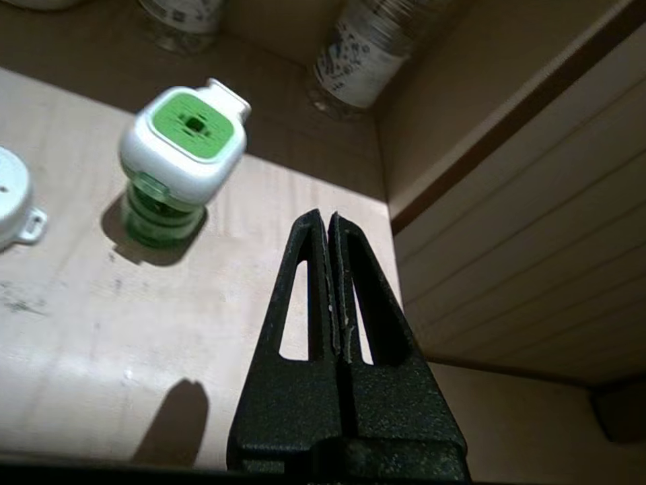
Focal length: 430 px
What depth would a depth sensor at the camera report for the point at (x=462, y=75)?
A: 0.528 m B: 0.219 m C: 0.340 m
C: 0.340 m
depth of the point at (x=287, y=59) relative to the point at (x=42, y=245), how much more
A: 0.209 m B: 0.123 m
A: 0.209 m
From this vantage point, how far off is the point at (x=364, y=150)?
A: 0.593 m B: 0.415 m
B: 0.415 m
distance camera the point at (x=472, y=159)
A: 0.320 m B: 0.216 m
A: 0.320 m
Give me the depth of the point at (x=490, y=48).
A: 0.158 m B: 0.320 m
B: 0.320 m
